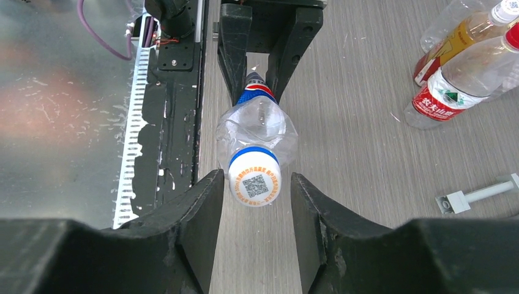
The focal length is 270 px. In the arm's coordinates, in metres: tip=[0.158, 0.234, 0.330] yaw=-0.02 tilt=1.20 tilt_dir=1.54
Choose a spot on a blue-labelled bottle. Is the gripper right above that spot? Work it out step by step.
Blue-labelled bottle: at (256, 134)
Where the gripper would land: (255, 177)
Offset right in the picture ≈ 0.001 m
Offset up in the picture ≈ 0.038 m
Picture right, in the arm's axes = (cos(yaw), sin(yaw)) = (cos(-0.02), sin(-0.02)) = (1.000, -0.020)
Picture up, in the arm's axes = (-sin(yaw), cos(yaw)) = (0.020, 1.000)
Move = offset right × picture right + offset up × picture up = 0.001 × (1.000, -0.020) + 0.038 × (0.020, 1.000) = (0.002, 0.038) m
Goal = tip + move = (0.158, 0.234) + (0.002, 0.038) = (0.160, 0.272) m
Length of the move = √(0.002² + 0.038²) = 0.038 m
Lined up (within 0.02 m)? 0.038 ≥ 0.02, so no
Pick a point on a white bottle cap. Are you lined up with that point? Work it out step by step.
White bottle cap: at (503, 12)
Where the gripper would land: (255, 177)
Offset right in the picture ≈ 0.343 m
Offset up in the picture ≈ 0.262 m
Picture right, in the arm's axes = (cos(yaw), sin(yaw)) = (cos(-0.02), sin(-0.02)) = (1.000, -0.020)
Picture up, in the arm's axes = (-sin(yaw), cos(yaw)) = (0.020, 1.000)
Move = offset right × picture right + offset up × picture up = 0.343 × (1.000, -0.020) + 0.262 × (0.020, 1.000) = (0.348, 0.255) m
Goal = tip + move = (0.158, 0.234) + (0.348, 0.255) = (0.506, 0.489) m
Length of the move = √(0.348² + 0.255²) = 0.431 m
Lined up (within 0.02 m)? 0.431 ≥ 0.02, so no
